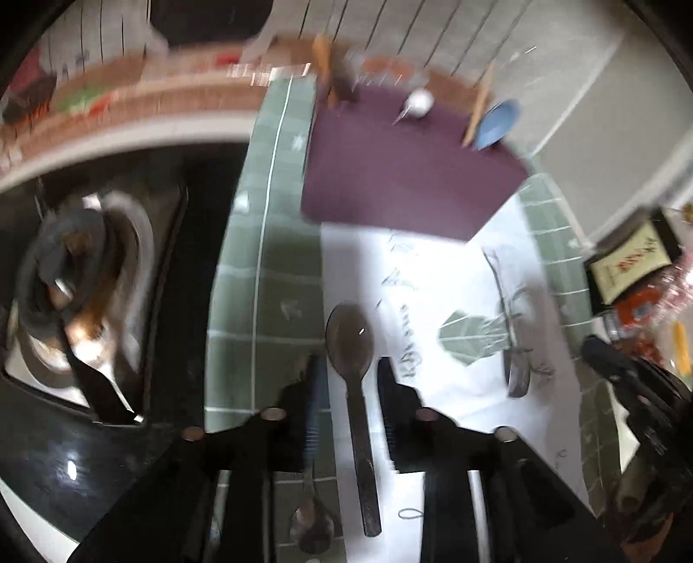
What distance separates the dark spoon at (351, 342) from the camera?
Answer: The camera is 13.3 centimetres from the dark spoon at (351, 342).
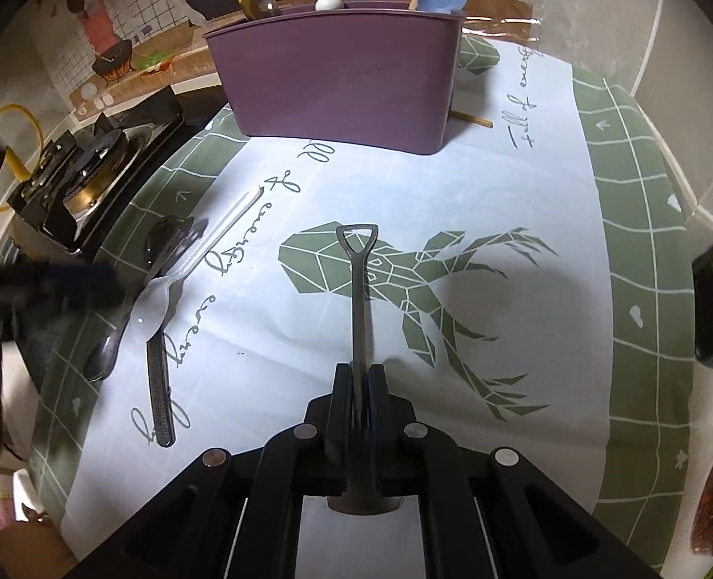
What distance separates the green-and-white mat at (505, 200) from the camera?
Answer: The camera is 17.2 centimetres from the green-and-white mat at (505, 200).
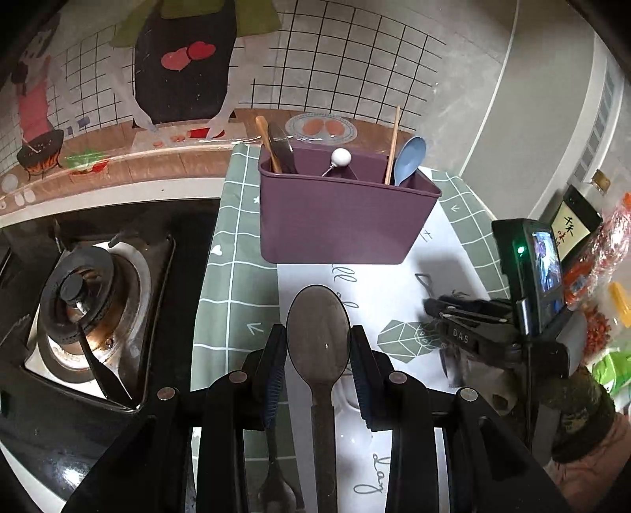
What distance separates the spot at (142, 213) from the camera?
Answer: The camera is 27.7 centimetres from the spot at (142, 213).
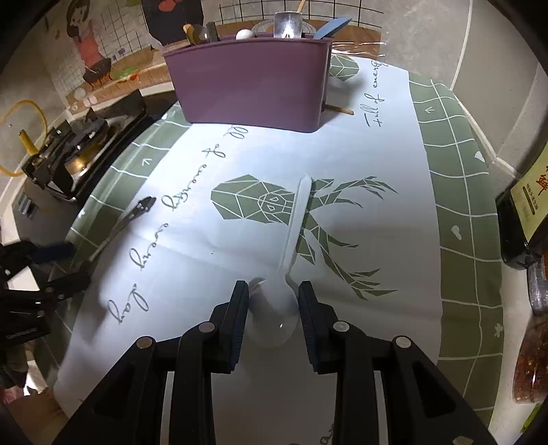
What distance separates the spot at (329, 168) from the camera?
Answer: The camera is 18.5 centimetres from the spot at (329, 168).
